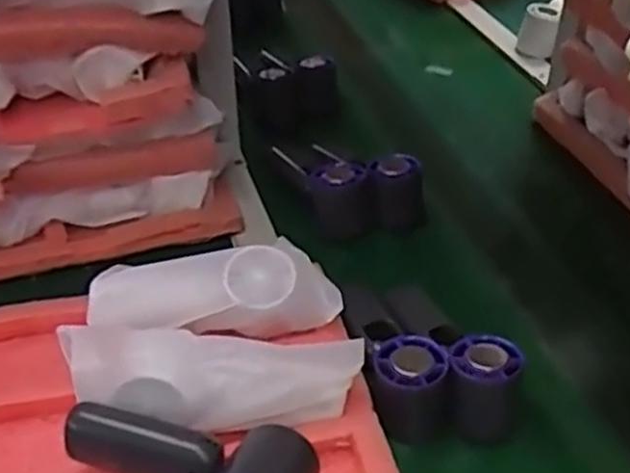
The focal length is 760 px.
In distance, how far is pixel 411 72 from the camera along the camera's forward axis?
1.385 m

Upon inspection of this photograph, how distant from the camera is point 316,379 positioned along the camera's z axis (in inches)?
20.04

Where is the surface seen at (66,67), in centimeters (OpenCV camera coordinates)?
(-20.0, -13.6, 63.0)

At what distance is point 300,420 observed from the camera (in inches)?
20.20

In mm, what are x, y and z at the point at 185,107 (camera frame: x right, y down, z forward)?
(-110, -110, 657)

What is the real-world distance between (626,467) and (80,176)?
0.617m

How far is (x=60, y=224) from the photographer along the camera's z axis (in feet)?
2.301

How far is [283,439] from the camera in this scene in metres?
0.466

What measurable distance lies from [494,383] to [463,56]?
0.942m

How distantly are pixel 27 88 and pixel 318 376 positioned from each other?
0.340 m

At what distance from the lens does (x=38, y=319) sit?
1.980 ft

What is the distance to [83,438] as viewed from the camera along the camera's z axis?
479mm

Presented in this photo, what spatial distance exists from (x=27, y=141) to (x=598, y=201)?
2.222 feet

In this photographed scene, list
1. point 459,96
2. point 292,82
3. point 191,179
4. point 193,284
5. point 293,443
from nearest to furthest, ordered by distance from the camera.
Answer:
point 293,443 → point 193,284 → point 191,179 → point 292,82 → point 459,96

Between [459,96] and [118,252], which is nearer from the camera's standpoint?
[118,252]

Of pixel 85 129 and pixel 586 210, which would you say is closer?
pixel 85 129

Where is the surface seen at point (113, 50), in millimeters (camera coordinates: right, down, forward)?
(-163, -150, 629)

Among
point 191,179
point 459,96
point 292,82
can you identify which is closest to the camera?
point 191,179

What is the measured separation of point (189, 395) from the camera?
1.634 feet

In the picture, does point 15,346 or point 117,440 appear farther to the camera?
point 15,346

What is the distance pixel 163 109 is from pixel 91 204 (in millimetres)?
122

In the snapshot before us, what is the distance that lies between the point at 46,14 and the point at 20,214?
0.592 feet

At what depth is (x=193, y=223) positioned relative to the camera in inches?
27.94
